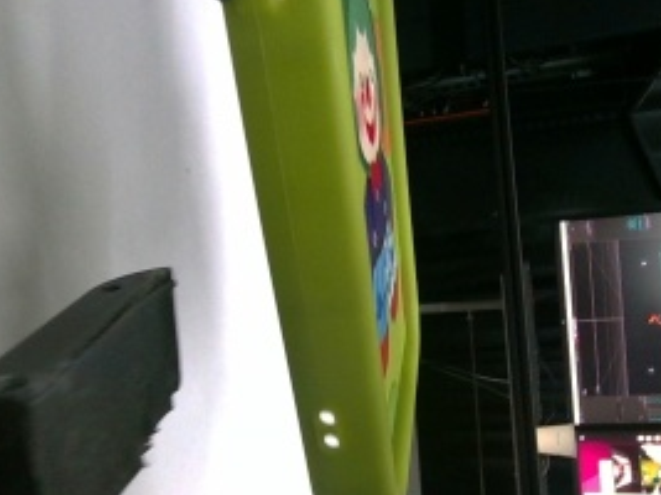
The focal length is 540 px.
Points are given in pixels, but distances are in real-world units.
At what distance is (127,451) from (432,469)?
5.655 ft

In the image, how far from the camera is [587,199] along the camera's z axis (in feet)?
4.399

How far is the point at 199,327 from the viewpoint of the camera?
18.8 centimetres

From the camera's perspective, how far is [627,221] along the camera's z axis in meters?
1.214

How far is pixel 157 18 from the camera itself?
18.1 centimetres

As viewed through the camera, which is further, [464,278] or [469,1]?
[464,278]

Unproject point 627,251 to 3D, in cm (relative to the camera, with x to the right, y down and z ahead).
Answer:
(70.4, 0.9, 121.9)

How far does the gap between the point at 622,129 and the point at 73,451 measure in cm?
163.3

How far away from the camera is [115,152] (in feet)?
0.517

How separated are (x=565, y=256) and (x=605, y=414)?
1.297 ft

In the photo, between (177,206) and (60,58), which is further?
(177,206)

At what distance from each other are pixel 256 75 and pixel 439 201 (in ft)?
4.831

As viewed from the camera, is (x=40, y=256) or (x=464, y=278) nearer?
(x=40, y=256)

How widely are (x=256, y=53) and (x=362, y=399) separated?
49 millimetres

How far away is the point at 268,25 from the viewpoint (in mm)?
64

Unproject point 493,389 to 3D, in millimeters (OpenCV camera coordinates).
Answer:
(493, 428, 1578)

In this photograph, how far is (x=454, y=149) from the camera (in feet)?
5.011

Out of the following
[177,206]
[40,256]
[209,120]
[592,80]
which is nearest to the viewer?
[40,256]

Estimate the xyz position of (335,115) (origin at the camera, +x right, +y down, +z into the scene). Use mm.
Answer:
(1, -17, 68)

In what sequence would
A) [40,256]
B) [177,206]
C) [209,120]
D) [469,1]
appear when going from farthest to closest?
1. [469,1]
2. [209,120]
3. [177,206]
4. [40,256]

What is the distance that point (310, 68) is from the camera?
0.066 meters

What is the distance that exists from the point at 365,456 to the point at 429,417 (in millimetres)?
1657

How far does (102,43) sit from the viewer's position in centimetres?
15.7
